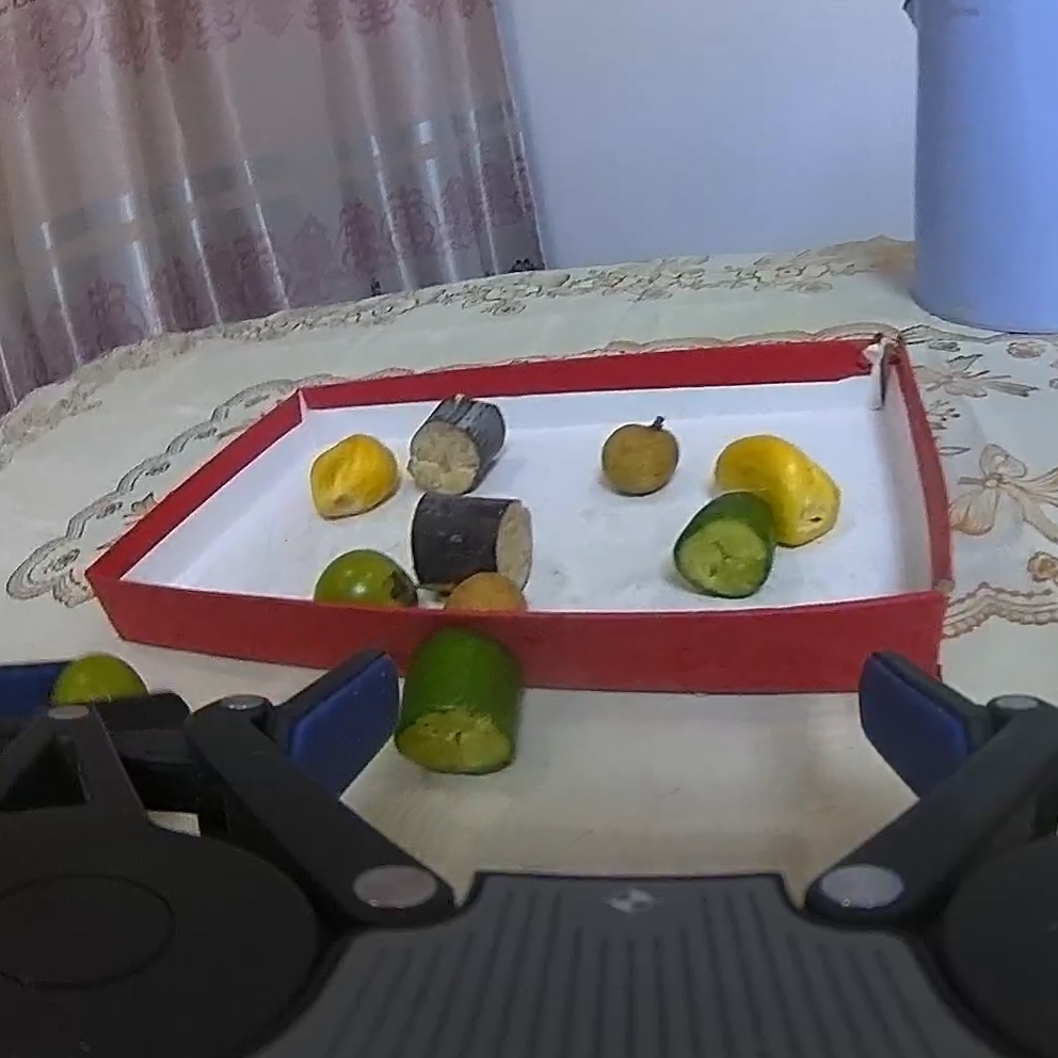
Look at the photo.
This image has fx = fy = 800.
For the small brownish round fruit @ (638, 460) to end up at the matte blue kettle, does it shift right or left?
right
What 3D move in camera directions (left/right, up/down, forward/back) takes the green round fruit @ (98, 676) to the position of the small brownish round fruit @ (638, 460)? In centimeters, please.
right 16.2, up 6.5, forward 12.6
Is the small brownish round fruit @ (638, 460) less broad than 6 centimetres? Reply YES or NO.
YES
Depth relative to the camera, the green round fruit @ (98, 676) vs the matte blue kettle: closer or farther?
closer
